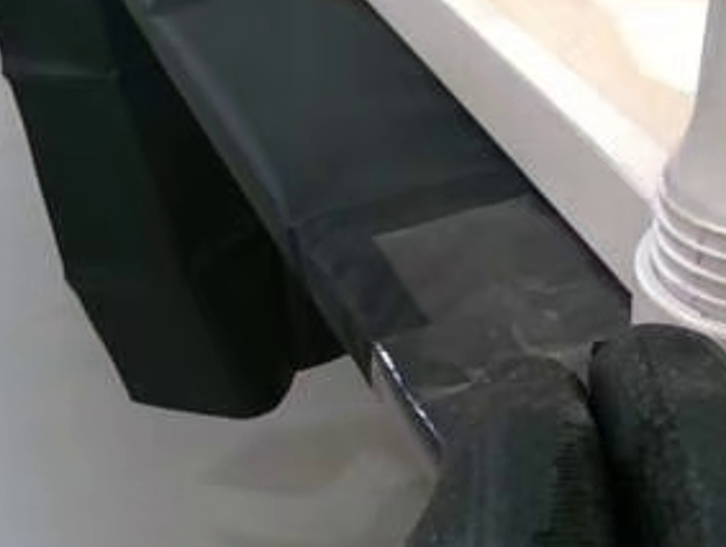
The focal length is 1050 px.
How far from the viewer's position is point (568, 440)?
0.077 metres

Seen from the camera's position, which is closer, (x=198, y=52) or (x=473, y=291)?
(x=473, y=291)

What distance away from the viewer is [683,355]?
0.084m

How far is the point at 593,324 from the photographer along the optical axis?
275 mm

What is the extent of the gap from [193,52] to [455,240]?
0.610 feet

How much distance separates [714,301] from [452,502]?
154 millimetres

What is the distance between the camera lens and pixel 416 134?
0.372 meters

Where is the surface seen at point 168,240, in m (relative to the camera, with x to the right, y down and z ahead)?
(-0.151, -0.028, 0.869)

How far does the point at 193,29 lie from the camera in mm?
473

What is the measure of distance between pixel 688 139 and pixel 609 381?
139mm

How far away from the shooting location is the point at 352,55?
431 mm

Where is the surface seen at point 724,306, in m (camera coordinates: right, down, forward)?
(0.076, 0.007, 0.212)

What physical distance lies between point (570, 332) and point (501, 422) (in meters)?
0.196

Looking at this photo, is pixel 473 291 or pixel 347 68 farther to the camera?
pixel 347 68

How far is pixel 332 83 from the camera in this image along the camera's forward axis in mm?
411

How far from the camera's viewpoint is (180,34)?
46.9cm

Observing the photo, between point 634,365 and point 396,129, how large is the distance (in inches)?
11.73

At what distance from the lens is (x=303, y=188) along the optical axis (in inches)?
13.74

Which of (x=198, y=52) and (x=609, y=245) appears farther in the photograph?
(x=198, y=52)

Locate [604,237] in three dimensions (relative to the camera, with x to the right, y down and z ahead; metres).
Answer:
(0.069, -0.011, 0.289)

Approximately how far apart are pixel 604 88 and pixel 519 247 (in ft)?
0.231
